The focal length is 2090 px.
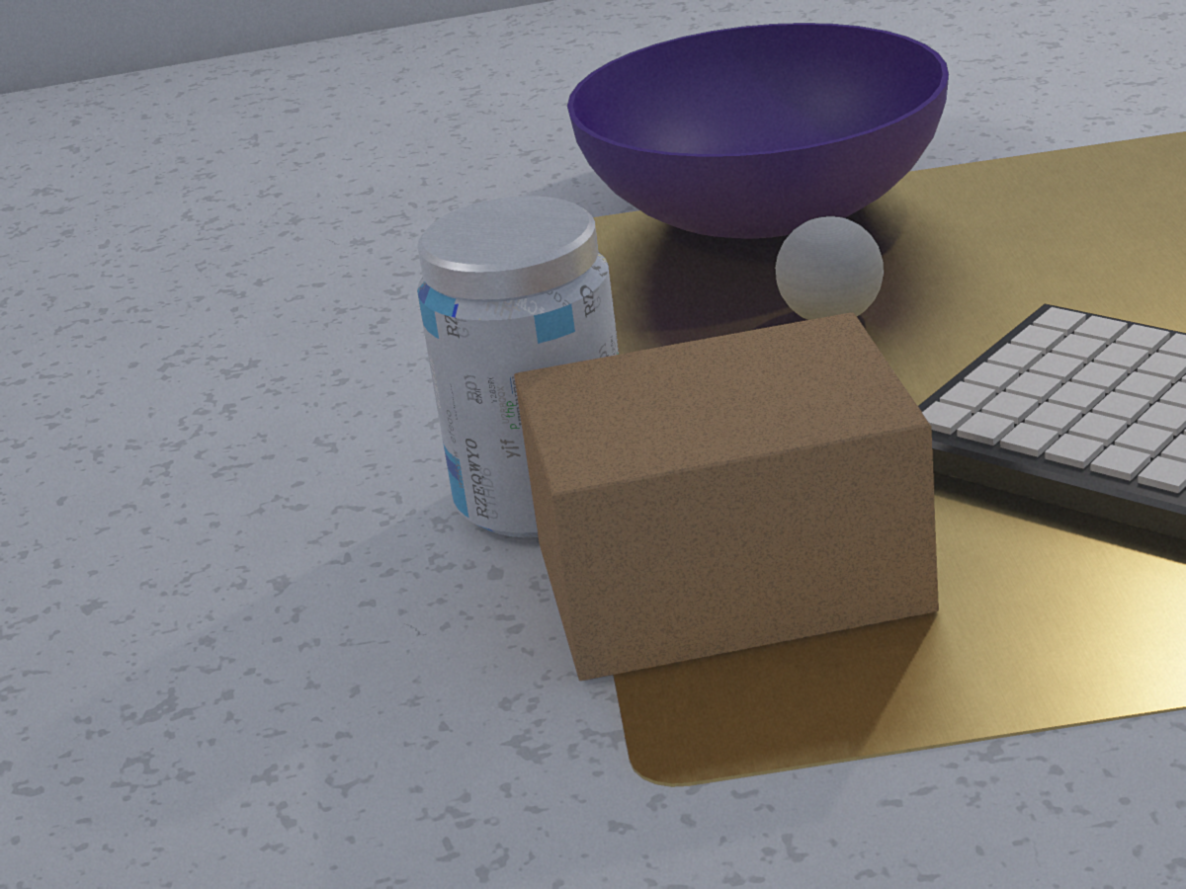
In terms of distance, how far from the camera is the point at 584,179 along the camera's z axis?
1.136m

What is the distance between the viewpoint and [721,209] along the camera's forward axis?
0.985 metres

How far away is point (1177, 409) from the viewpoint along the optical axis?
80.6 centimetres

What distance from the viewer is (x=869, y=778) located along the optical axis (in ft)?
2.170

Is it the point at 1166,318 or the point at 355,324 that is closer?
the point at 1166,318

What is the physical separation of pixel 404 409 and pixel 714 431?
0.245m

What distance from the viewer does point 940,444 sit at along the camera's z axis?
0.811 meters

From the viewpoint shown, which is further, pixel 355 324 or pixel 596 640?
pixel 355 324

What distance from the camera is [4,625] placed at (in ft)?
2.630

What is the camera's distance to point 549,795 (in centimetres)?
67.3

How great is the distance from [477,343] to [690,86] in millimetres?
401

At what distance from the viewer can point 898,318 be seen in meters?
0.941

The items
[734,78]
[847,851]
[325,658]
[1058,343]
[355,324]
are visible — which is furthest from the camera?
[734,78]

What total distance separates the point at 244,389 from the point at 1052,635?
0.409 metres

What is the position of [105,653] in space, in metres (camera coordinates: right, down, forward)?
(-0.181, 0.078, 0.776)

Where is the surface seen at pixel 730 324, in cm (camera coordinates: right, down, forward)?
(6.3, -5.5, 95.5)

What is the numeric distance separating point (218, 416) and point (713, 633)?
12.17 inches
